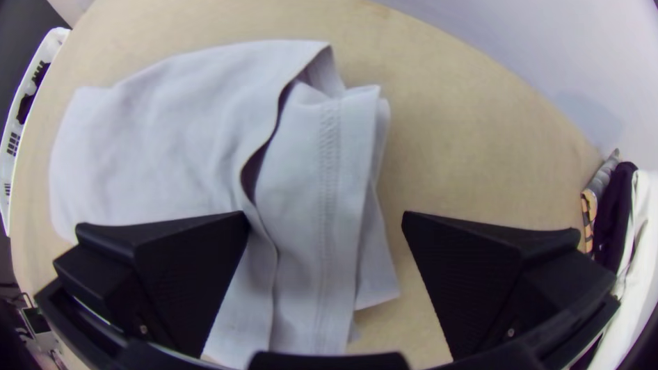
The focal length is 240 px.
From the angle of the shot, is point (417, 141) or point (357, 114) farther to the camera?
point (417, 141)

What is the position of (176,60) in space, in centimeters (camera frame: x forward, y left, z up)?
(9.8, 8.5, 6.6)

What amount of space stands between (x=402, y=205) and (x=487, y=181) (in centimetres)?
8.1

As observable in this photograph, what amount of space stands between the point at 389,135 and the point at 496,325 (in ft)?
0.477

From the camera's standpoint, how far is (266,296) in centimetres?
11.0

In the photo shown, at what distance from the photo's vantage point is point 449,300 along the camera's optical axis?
70 mm

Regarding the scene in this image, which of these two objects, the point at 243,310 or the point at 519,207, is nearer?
the point at 243,310

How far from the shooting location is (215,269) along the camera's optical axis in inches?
3.02

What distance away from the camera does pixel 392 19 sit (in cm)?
18.5

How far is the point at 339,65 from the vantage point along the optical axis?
0.175 metres

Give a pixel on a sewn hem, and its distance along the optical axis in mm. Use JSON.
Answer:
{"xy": [330, 151], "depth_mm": 96}

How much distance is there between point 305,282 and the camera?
10.9 cm

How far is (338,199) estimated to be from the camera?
0.325 feet

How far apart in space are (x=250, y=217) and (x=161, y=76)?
0.310 feet

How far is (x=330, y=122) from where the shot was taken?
0.308 ft

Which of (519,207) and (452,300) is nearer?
(452,300)

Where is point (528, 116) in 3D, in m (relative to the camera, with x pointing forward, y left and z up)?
(0.178, -0.211, 0.064)

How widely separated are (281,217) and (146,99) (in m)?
0.106
